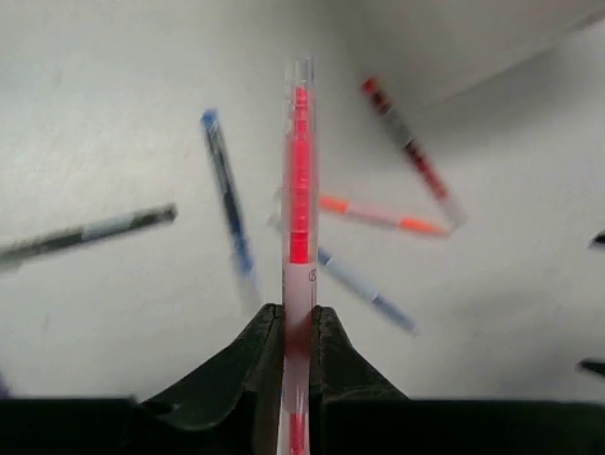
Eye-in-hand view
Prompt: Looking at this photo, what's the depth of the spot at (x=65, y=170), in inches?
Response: I'd say 12.6 in.

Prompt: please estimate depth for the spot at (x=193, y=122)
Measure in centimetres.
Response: 35.0 cm.

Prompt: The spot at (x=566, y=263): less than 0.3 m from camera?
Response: No.

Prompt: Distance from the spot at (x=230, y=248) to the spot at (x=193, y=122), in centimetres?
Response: Just about 9.0 cm.

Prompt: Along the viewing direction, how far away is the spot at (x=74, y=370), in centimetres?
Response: Its depth is about 31.2 cm.

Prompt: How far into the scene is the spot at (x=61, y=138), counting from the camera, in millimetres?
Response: Roughly 321 mm from the viewpoint.

